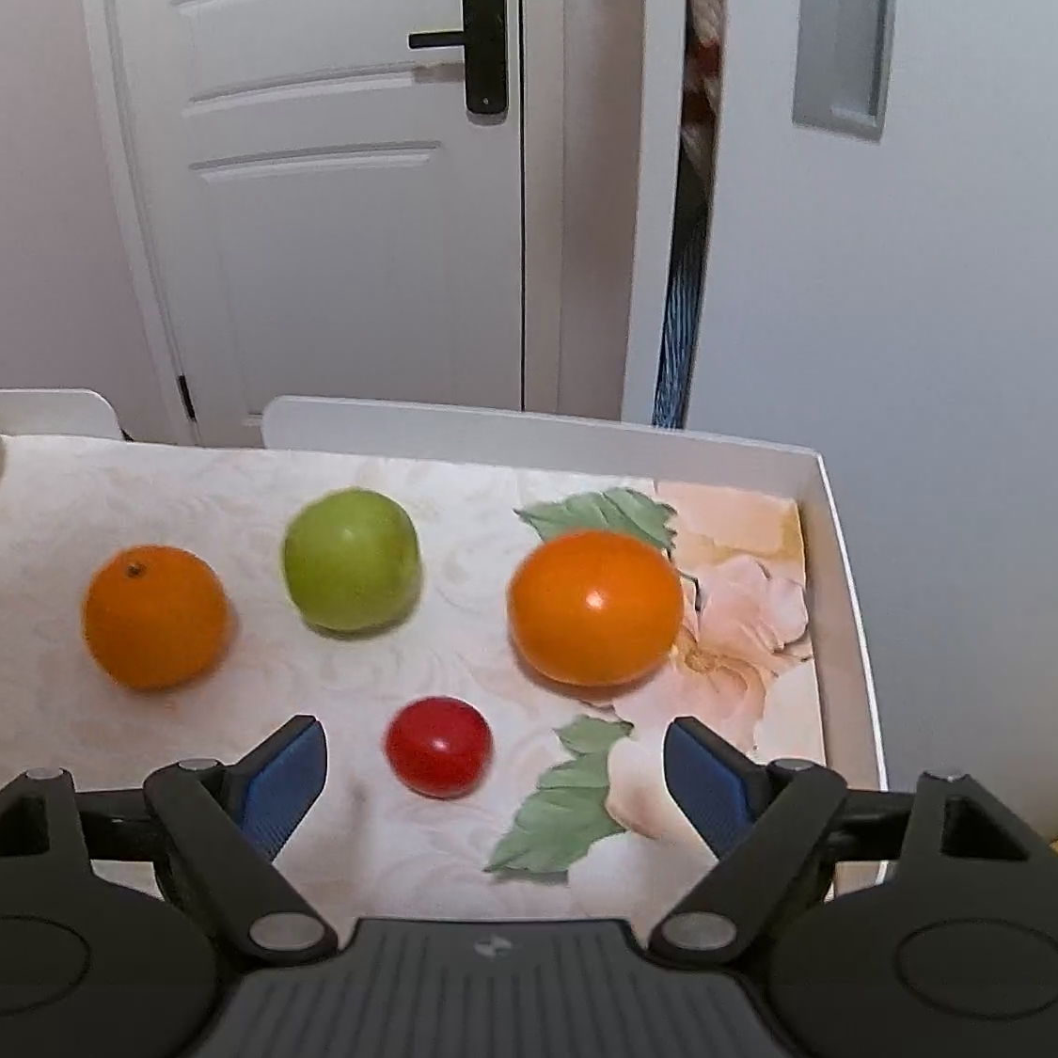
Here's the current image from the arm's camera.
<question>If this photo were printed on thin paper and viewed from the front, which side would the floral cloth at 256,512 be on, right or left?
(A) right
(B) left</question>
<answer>B</answer>
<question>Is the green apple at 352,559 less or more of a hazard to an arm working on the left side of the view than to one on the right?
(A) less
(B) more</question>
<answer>B</answer>
